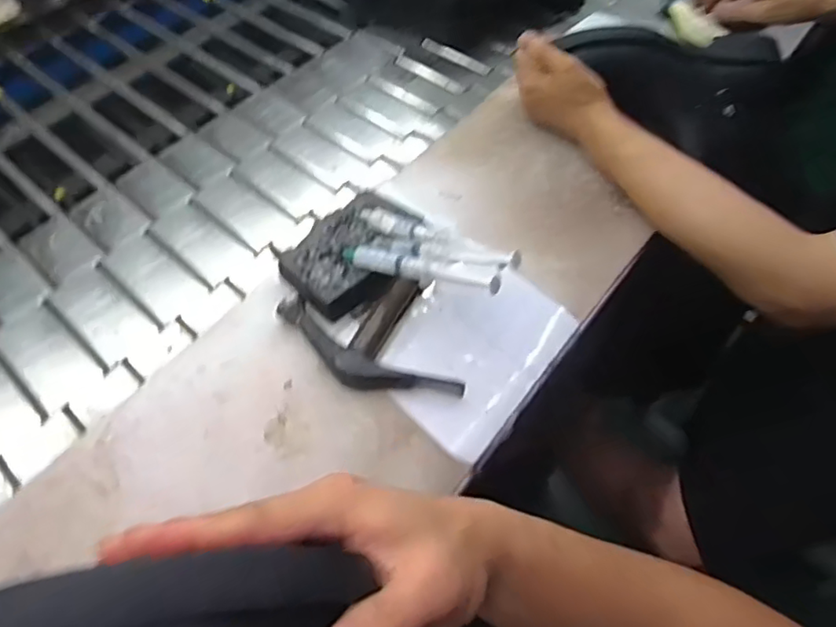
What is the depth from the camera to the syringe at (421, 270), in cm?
48.4
